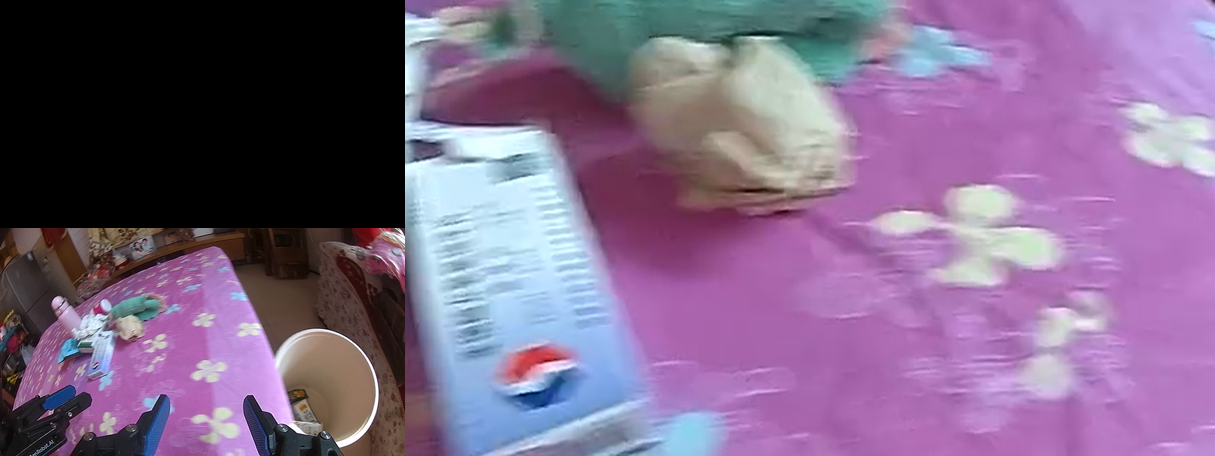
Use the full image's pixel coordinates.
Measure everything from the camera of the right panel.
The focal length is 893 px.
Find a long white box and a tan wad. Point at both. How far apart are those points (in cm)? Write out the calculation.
Long white box: at (524, 310), depth ≈ 20.9 cm
Tan wad: at (750, 121), depth ≈ 23.2 cm
Gap in the image plane ≈ 7.3 cm
Depth gap = 23.2 - 20.9 = 2.3 cm
Straight-line distance = √(gap in the image plane² + depth gap²) = √(7.3² + 2.3²) = 7.7 cm
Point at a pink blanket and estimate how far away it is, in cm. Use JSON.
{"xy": [982, 361], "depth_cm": 22.6}
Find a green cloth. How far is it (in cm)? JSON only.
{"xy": [706, 4], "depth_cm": 25.6}
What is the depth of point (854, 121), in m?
0.29
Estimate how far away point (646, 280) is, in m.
0.24
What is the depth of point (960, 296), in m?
0.24
